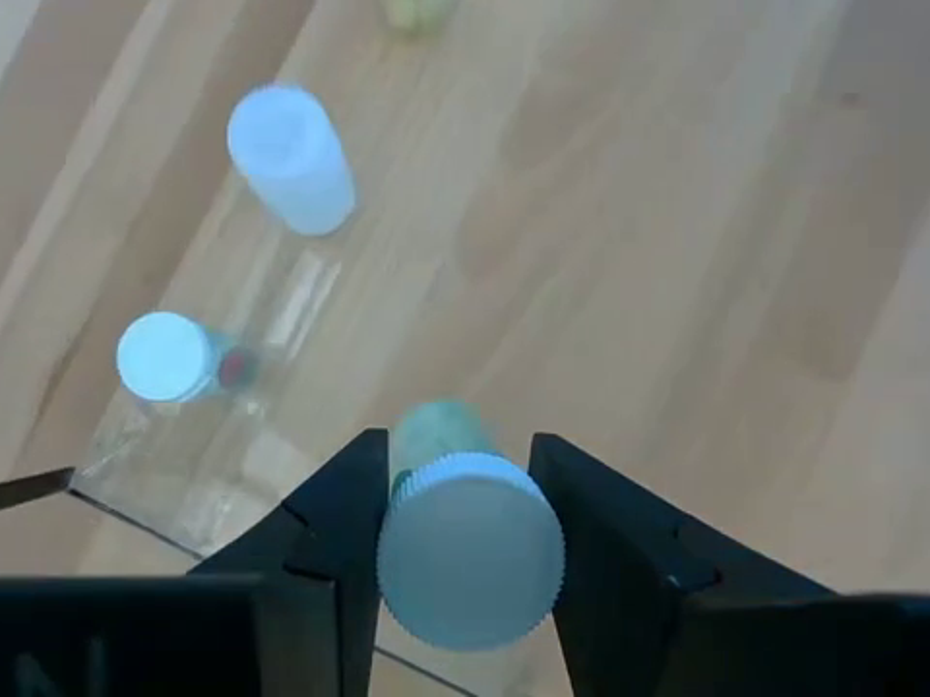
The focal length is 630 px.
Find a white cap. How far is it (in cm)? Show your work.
Pixel: (469, 545)
Endpoints: (470, 454), (470, 649)
Size in the image = 649 - 454 = 195 px
Real size ≈ 2.7 cm
Distance from the camera = focal length × real size / size in the image = 630 × 2.7 / 195 = 8.7 cm
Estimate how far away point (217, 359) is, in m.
0.237
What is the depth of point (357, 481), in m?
0.082
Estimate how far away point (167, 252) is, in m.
0.296
